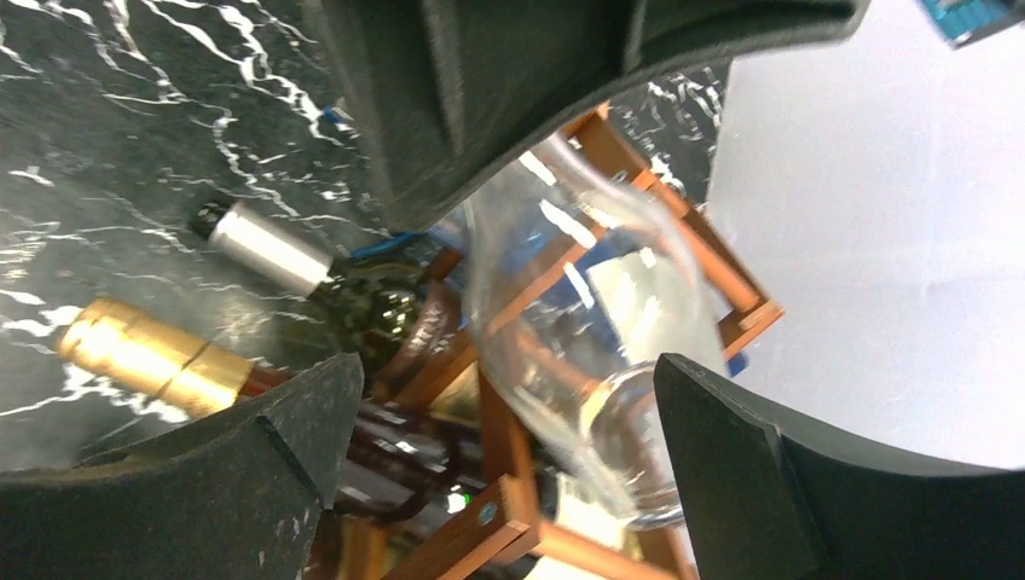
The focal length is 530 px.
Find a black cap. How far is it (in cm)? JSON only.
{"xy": [204, 220], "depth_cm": 26.5}
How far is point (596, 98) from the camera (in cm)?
11.3
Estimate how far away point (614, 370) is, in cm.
18.9
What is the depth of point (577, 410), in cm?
19.3
